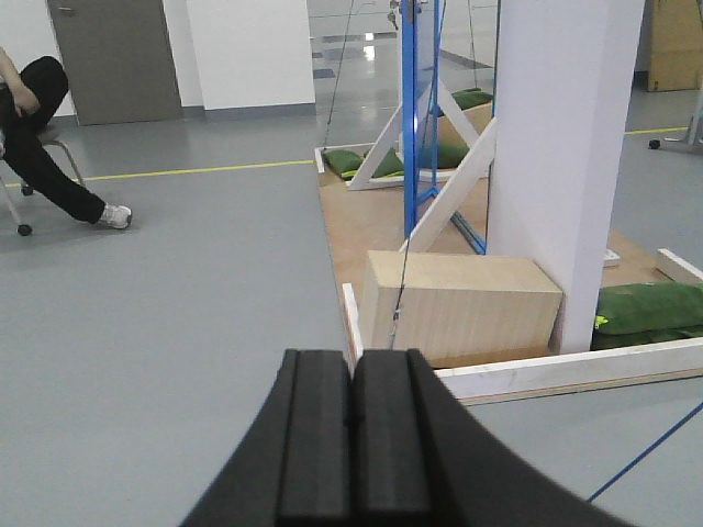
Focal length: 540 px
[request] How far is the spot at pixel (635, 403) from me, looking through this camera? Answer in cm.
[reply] approx. 142.2 cm
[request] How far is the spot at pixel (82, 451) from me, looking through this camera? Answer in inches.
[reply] approx. 54.3 in
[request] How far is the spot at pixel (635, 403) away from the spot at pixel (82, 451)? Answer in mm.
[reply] approx. 1416 mm
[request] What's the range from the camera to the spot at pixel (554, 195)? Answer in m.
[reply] approx. 1.459 m
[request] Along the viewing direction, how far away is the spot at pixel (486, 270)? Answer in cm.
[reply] approx. 151.2 cm
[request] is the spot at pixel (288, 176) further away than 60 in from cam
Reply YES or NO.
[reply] YES
